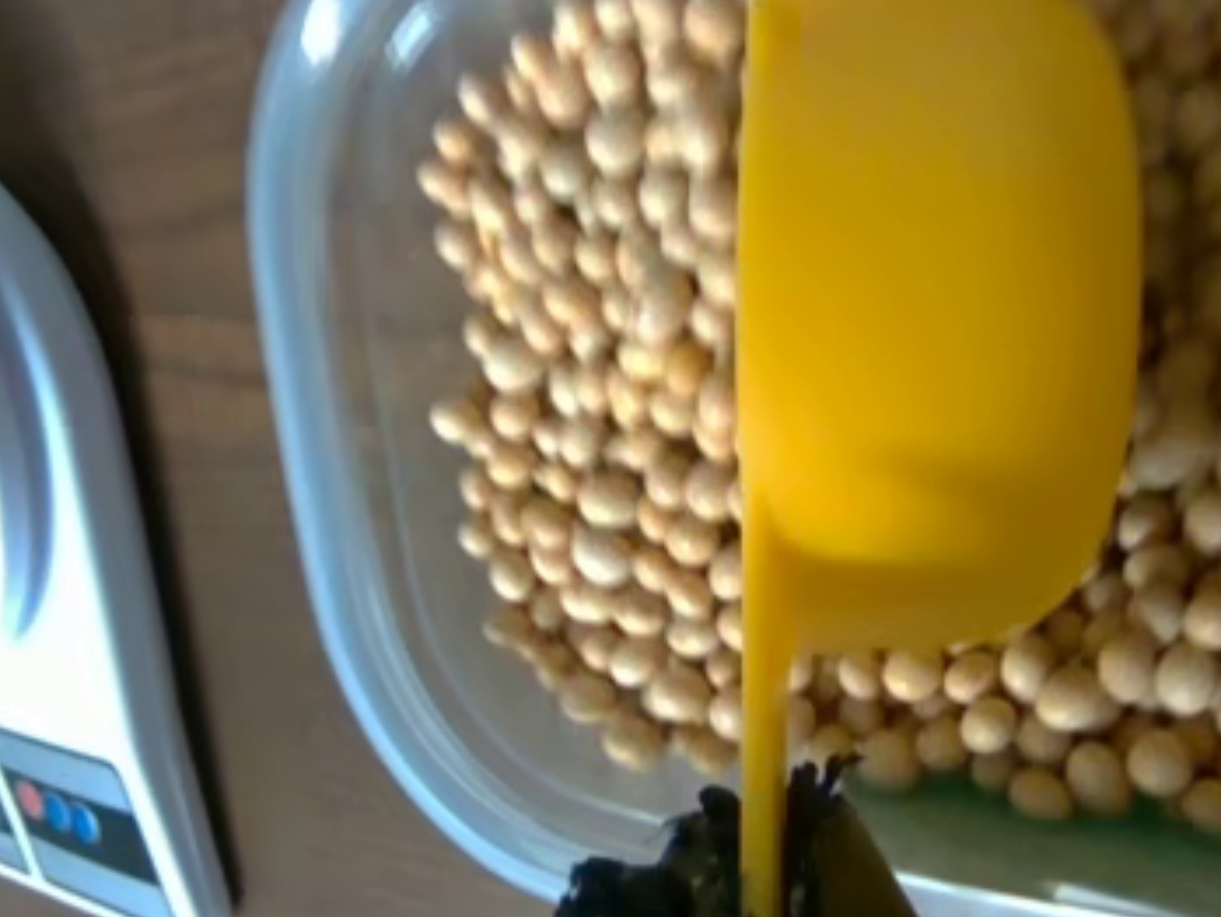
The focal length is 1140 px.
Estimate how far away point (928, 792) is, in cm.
13.0
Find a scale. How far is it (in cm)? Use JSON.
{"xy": [1, 649], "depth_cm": 29.3}
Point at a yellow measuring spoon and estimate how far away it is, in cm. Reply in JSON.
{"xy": [935, 148], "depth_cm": 8.9}
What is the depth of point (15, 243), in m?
0.26
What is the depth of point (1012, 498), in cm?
9.2
